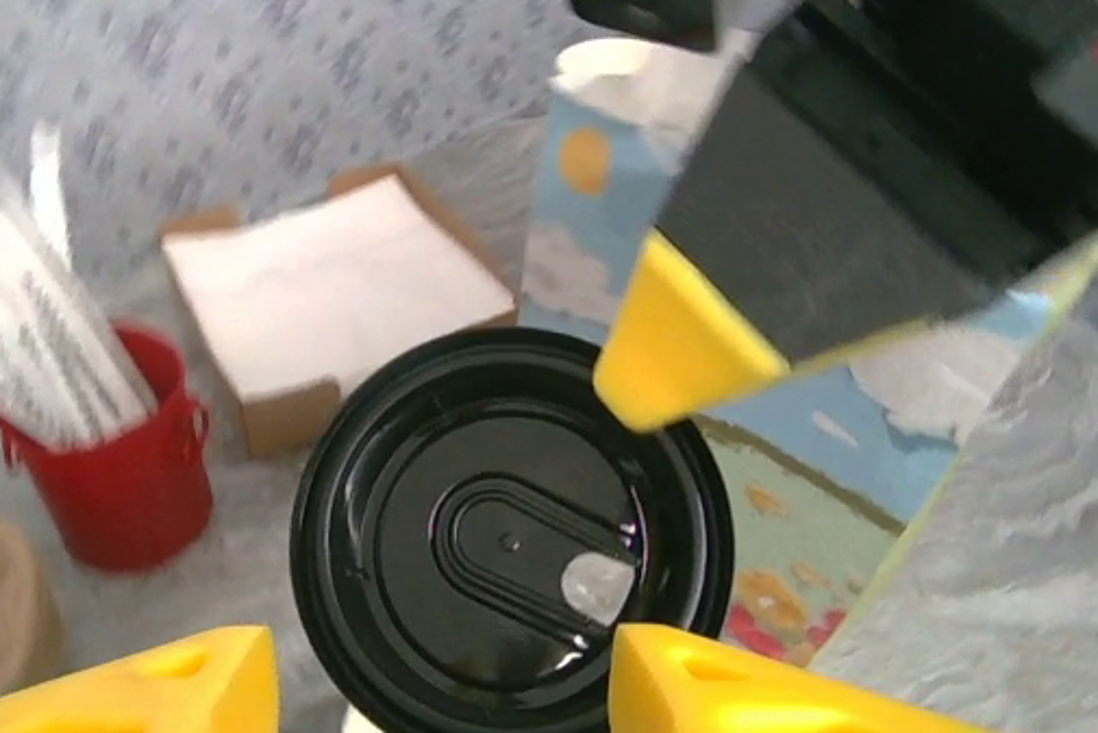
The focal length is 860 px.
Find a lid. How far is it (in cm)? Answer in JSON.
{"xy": [485, 523], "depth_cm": 18.5}
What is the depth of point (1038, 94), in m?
0.124
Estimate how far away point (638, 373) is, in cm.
16.9
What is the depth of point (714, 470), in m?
0.175
